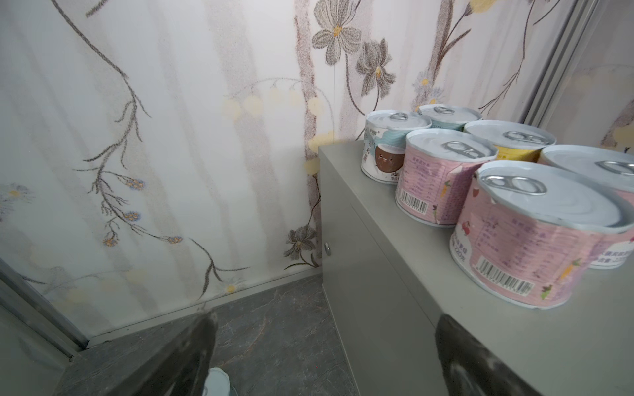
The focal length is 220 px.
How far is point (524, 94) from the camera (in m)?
0.617
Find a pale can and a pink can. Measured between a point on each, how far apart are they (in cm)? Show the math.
Pale can: pixel (216, 380), depth ≈ 35.3 cm
Pink can: pixel (535, 240), depth ≈ 12.0 cm
Difference in the image plane ≈ 38.3 cm
Depth difference = 35.3 - 12.0 = 23.3 cm
Distance = √(difference in the image plane² + depth difference²) = √(38.3² + 23.3²) = 44.8 cm
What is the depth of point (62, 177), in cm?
34.1
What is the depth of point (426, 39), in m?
0.451
